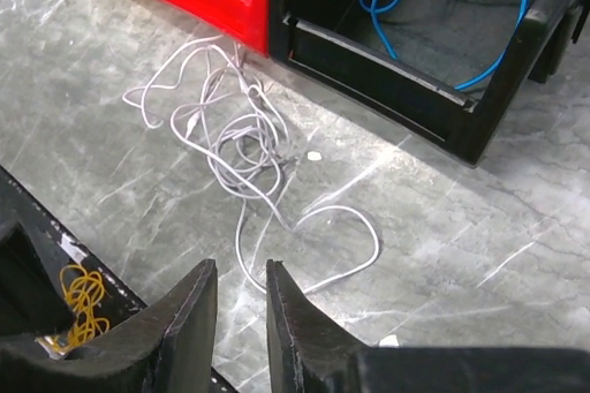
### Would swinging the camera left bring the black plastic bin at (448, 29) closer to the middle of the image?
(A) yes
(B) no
(B) no

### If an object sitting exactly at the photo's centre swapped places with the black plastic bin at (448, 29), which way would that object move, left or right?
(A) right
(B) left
(A) right

